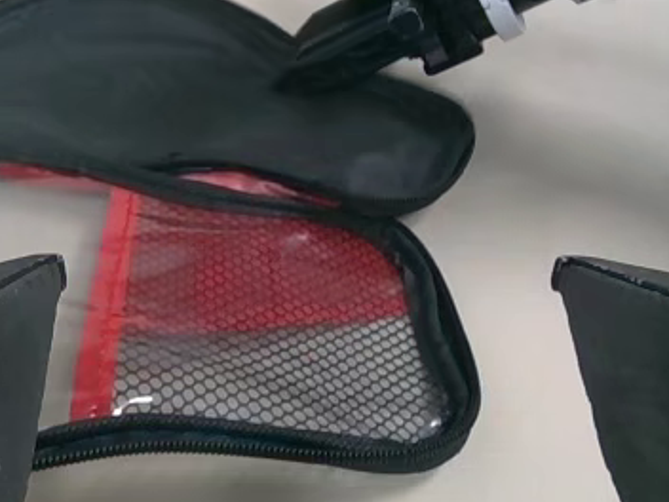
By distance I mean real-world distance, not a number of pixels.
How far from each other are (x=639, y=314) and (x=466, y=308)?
17.7 centimetres

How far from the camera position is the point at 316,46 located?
1.125ft

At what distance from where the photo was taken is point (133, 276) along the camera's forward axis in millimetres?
247

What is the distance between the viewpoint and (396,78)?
14.46 inches

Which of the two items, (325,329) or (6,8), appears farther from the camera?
(6,8)

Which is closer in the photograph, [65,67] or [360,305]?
[360,305]

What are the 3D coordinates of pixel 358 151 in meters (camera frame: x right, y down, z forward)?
(0.010, -0.042, 0.318)

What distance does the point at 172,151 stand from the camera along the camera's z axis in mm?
305

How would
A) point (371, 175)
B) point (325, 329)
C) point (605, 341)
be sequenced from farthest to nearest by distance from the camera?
point (371, 175)
point (325, 329)
point (605, 341)

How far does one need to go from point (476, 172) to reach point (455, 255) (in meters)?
0.06

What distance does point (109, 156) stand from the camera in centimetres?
30.2

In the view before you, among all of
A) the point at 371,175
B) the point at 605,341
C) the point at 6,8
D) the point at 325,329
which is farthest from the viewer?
the point at 6,8

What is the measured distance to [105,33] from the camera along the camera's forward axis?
0.38 m

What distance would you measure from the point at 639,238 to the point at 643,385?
0.750 feet

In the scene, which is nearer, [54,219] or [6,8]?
[54,219]

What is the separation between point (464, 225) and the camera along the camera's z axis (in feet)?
0.98

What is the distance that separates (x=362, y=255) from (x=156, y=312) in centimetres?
7.6

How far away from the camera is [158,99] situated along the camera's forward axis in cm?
34.1

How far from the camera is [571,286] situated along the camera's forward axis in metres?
0.10

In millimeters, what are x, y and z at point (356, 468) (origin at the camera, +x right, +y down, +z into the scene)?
(5, 55, 196)

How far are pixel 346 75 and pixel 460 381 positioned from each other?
17.3cm

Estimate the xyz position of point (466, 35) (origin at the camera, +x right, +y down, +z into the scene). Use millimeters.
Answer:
(56, -93, 325)

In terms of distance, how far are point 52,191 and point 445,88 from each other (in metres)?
0.19
